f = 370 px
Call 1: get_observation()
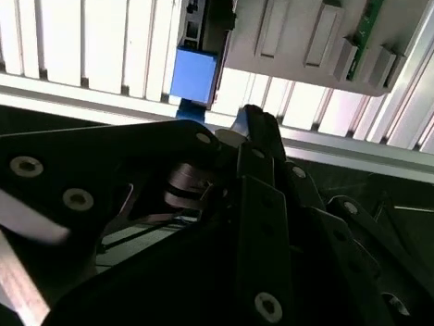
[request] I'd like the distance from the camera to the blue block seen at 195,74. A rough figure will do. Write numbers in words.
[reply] nineteen centimetres
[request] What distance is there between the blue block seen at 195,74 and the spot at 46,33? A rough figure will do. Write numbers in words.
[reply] twenty-two centimetres
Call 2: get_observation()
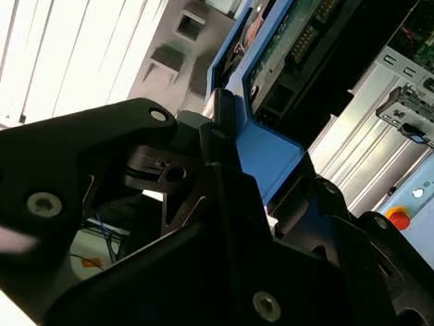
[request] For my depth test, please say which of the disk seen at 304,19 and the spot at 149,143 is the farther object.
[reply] the disk seen at 304,19
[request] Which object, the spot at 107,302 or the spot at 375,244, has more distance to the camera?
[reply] the spot at 375,244
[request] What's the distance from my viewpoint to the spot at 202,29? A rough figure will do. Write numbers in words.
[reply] forty-five centimetres
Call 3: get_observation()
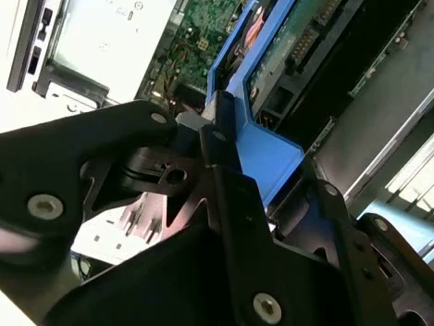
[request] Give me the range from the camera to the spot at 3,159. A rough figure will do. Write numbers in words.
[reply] seven centimetres
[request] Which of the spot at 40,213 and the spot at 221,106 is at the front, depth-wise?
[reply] the spot at 40,213
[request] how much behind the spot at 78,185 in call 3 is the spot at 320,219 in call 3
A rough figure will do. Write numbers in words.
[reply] three centimetres
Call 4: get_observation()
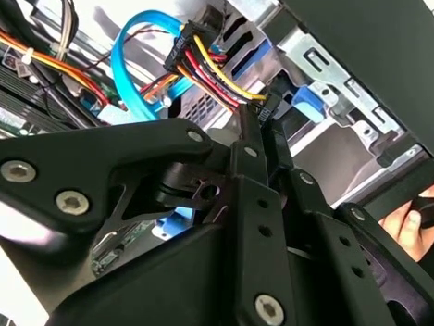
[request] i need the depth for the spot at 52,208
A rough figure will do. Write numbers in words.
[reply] seven centimetres
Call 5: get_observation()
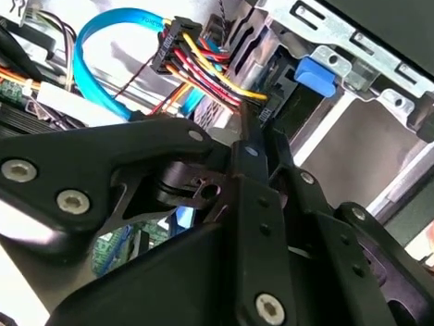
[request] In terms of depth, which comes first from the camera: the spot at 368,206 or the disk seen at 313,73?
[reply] the disk seen at 313,73
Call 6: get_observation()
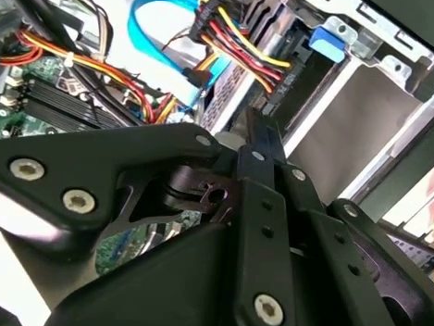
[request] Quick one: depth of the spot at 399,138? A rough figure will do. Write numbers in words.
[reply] eighteen centimetres
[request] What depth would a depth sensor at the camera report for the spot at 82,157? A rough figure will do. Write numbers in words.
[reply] eight centimetres
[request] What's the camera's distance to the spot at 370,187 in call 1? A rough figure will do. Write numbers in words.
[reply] one hundred forty-two centimetres
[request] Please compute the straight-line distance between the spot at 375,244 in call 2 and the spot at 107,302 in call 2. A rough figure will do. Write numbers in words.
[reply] eight centimetres
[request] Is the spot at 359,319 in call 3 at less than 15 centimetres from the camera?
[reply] yes
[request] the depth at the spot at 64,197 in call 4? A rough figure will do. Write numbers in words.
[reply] seven centimetres
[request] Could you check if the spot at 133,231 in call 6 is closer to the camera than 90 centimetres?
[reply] yes
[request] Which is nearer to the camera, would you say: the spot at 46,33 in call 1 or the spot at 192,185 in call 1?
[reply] the spot at 192,185 in call 1
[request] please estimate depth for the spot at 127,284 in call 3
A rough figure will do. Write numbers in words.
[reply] seven centimetres
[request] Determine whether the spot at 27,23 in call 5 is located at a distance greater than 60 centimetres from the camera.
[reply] no
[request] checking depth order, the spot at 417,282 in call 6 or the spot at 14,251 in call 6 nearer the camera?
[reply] the spot at 14,251 in call 6
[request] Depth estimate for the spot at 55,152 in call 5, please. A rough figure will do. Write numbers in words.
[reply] eight centimetres
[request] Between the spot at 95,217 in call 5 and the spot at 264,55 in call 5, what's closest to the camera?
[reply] the spot at 95,217 in call 5
